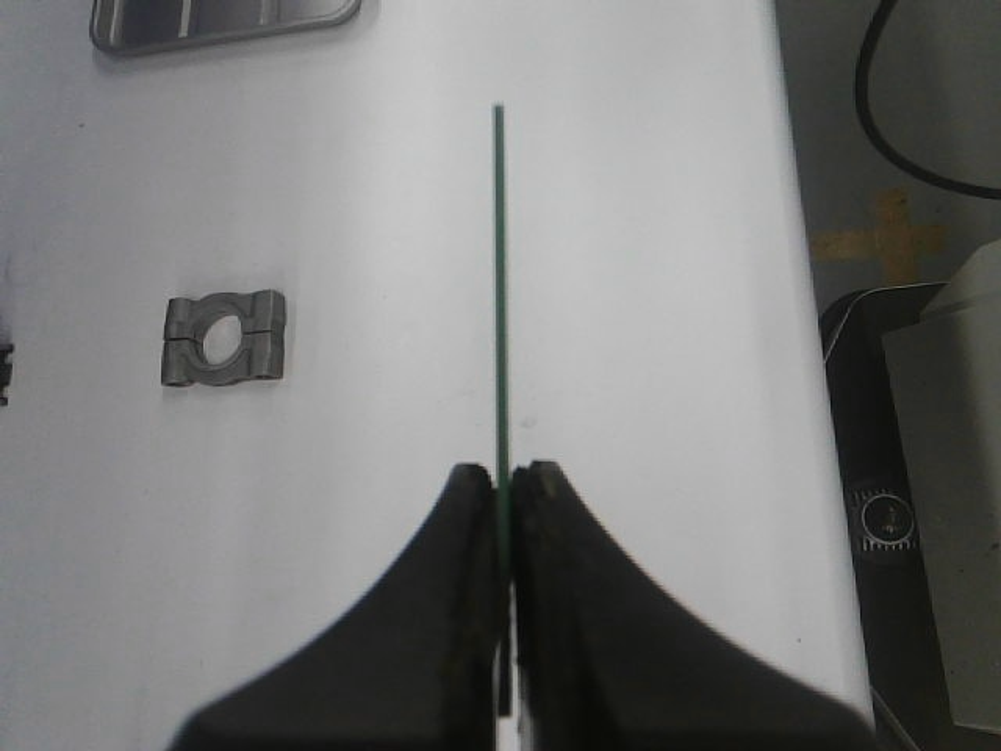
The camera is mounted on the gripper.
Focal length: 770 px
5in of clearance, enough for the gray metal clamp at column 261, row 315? yes
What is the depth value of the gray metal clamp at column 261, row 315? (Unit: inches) 12.9
